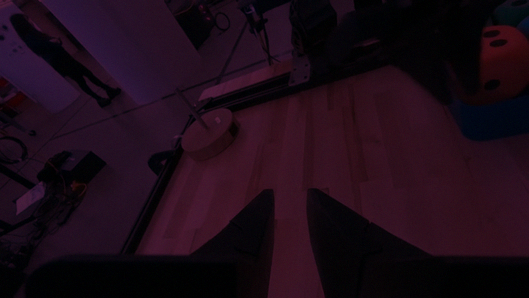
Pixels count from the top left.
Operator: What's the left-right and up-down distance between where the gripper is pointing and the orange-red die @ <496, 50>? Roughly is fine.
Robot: 275 mm right; 61 mm up
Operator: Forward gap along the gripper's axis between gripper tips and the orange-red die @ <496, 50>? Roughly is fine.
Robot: 258 mm
